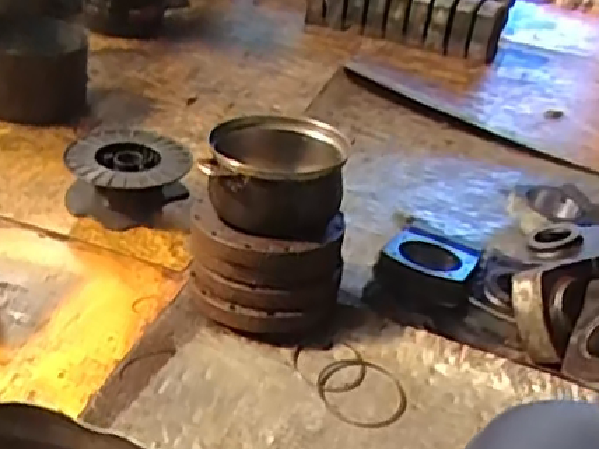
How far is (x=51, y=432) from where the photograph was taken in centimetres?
61.7

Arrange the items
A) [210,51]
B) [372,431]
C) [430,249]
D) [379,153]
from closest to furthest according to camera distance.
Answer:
[372,431] < [430,249] < [379,153] < [210,51]

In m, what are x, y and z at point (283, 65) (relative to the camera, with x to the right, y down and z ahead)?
(-0.053, -0.507, 2.524)

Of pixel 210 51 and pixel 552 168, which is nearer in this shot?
pixel 552 168

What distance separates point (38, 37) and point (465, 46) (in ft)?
4.911

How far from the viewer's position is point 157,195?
1.610m

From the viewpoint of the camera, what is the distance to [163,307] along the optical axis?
136.8 centimetres

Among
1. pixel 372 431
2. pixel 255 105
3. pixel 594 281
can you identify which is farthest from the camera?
pixel 255 105

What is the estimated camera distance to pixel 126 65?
229.6cm

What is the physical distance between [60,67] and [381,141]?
2.876 ft

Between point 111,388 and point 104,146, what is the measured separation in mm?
630

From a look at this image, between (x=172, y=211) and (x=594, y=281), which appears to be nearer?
(x=594, y=281)

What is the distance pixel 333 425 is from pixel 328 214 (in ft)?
1.143

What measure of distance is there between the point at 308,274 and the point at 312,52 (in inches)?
59.86

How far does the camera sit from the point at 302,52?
2.643 metres

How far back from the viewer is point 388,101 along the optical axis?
2185 millimetres

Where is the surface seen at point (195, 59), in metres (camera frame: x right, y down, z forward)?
(-0.315, -0.496, 2.375)

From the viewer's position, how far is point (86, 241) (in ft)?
5.003

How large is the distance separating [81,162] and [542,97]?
5.452 ft

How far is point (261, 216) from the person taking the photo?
4.237ft

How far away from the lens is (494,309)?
1.417 m

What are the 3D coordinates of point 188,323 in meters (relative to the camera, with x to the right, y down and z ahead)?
(-0.185, 0.165, 1.290)

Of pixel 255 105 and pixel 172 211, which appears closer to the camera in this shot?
pixel 172 211
